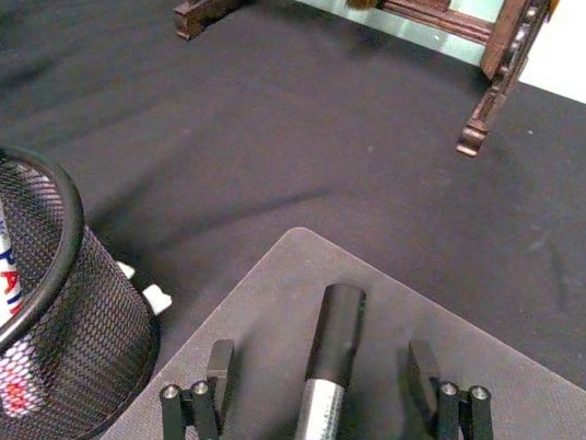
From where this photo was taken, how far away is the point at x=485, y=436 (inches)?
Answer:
4.8 inches
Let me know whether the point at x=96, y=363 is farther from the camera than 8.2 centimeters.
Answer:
yes
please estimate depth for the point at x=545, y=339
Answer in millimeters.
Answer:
206 millimeters
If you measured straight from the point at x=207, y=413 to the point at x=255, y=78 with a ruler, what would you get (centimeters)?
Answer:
26.3 centimeters
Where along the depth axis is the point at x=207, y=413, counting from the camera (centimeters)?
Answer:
13.1 centimeters
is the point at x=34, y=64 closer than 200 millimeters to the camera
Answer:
no
